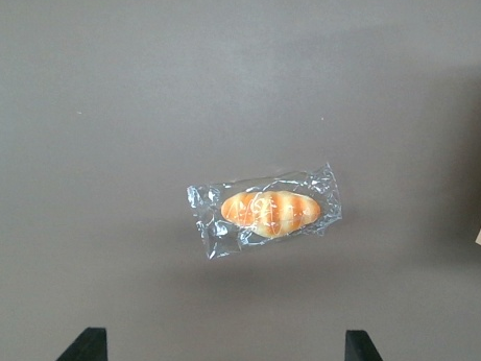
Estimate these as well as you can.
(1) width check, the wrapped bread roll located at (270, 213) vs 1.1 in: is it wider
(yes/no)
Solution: yes
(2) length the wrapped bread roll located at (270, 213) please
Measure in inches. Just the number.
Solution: 5.3
